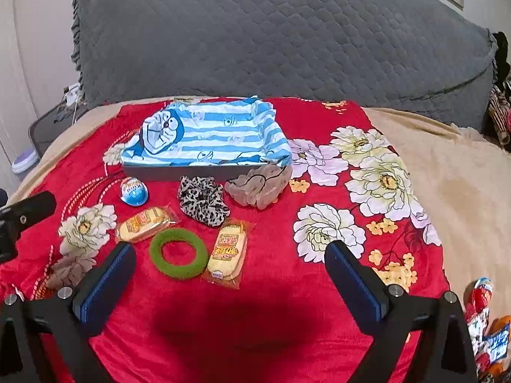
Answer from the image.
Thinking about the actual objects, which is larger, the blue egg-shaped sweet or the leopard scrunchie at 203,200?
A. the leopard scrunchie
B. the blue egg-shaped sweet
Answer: A. the leopard scrunchie
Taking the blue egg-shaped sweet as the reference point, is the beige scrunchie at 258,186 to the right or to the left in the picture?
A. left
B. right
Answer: B. right
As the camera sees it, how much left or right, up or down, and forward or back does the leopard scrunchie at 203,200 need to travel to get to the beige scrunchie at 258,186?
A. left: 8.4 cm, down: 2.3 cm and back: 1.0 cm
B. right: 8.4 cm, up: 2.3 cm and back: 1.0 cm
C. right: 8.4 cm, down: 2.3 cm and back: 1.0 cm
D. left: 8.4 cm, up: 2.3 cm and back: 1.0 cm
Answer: B. right: 8.4 cm, up: 2.3 cm and back: 1.0 cm
